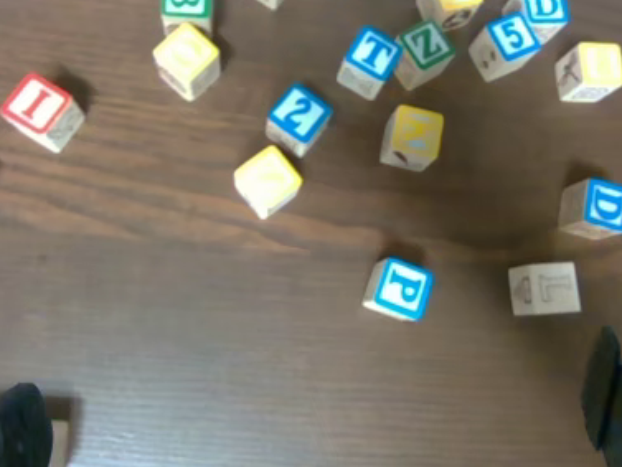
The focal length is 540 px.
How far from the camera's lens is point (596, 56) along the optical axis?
0.365 meters

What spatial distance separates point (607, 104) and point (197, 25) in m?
0.301

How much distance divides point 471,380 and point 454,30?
24.7 cm

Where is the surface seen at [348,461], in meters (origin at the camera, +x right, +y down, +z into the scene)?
(0.023, 0.139, 0.328)

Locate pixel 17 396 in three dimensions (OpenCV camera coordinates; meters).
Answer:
(-0.048, 0.027, 0.086)

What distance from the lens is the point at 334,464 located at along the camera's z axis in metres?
0.326

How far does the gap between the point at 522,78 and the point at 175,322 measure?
297 millimetres

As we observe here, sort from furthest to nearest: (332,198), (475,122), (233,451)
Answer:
(475,122) → (332,198) → (233,451)

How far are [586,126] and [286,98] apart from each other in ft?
0.738

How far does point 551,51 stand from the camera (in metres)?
0.397

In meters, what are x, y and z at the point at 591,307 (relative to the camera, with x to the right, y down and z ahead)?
(0.191, 0.051, 0.366)

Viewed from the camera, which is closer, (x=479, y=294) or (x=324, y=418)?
(x=324, y=418)

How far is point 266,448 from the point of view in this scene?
32.3 centimetres

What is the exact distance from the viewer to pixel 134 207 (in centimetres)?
33.7

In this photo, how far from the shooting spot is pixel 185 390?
32.3 cm

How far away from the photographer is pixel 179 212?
340mm

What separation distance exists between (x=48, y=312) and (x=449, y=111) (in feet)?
0.965

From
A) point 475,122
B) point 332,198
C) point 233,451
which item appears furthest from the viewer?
point 475,122

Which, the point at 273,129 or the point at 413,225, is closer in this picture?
the point at 273,129

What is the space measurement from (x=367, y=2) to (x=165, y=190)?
0.198 m

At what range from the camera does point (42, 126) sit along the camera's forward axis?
1.007ft

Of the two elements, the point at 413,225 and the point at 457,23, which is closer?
the point at 413,225

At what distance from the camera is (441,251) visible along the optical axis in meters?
0.358
